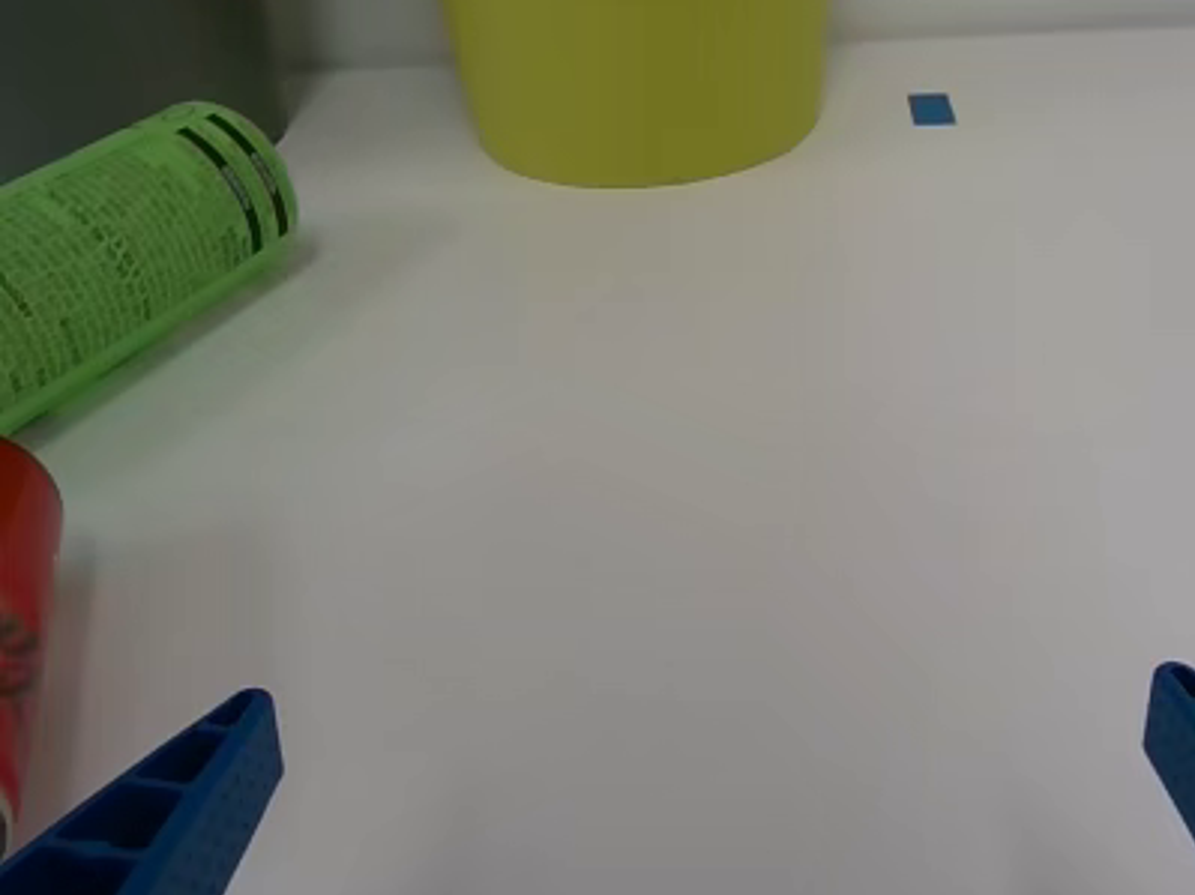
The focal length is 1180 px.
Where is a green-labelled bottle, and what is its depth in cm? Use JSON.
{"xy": [88, 264], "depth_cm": 34.8}
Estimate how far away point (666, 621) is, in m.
0.276
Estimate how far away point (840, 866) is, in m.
0.221
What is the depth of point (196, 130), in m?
0.392
